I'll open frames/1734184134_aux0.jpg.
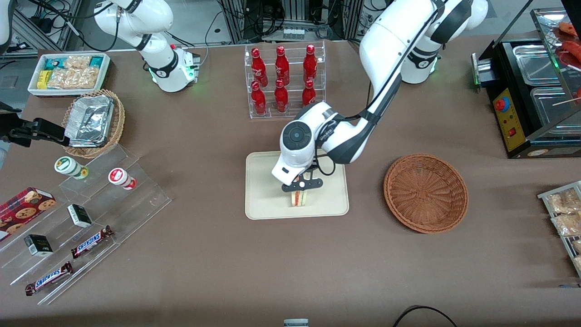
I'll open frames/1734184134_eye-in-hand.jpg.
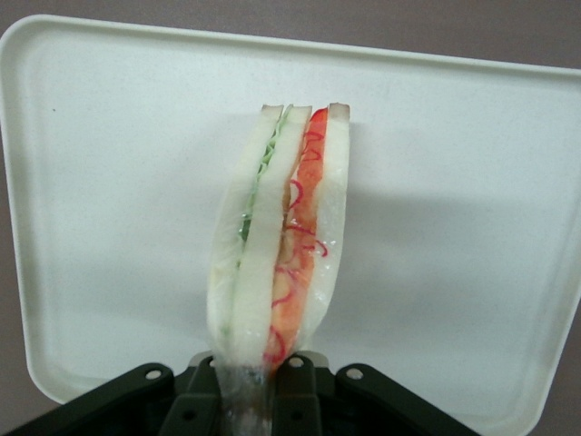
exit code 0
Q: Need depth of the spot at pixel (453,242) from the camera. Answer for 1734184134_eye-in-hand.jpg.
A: 23.5cm
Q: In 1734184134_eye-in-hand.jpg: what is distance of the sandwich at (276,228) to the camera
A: 13.2cm
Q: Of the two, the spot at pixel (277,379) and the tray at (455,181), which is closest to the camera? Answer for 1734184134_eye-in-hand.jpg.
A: the spot at pixel (277,379)
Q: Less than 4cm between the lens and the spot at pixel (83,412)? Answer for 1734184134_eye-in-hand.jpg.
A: no
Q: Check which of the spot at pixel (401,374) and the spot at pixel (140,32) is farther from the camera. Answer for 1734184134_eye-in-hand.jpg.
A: the spot at pixel (401,374)
